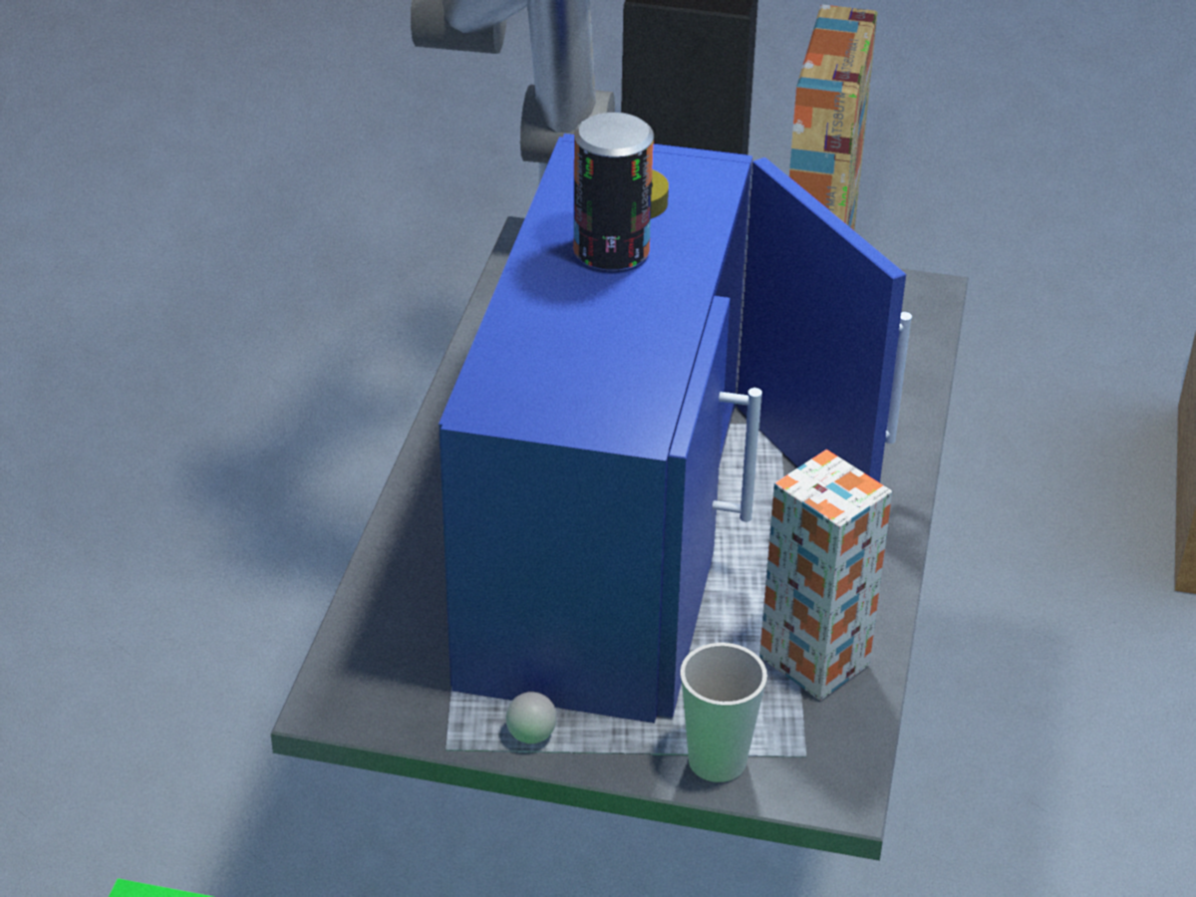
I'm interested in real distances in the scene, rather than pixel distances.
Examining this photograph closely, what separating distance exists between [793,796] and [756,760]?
48 mm

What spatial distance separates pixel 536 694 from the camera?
1.798m

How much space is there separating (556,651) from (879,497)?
29.8 centimetres

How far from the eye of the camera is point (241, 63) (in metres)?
4.323

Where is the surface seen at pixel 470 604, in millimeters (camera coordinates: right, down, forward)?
(-106, 130, 1784)

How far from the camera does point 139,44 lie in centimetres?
437.7

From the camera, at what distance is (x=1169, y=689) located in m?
3.008

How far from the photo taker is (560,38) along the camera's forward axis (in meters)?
2.070

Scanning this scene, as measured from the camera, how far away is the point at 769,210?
197.8cm

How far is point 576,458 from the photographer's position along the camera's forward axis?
1660 mm

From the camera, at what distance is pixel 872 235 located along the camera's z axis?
152.47 inches

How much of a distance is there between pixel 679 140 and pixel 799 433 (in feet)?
5.414

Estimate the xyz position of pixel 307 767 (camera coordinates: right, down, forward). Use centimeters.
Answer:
(-38.9, 42.8, 287.6)

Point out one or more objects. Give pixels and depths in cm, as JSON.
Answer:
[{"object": "cup", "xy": [721, 708], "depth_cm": 170.8}, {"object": "can", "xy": [612, 191], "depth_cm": 178.0}]

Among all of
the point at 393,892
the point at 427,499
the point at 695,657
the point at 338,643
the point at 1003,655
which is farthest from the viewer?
the point at 1003,655

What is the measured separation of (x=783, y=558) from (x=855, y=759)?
18.0cm

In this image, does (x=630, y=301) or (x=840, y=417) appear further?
(x=840, y=417)

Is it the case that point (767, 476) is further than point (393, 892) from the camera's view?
No
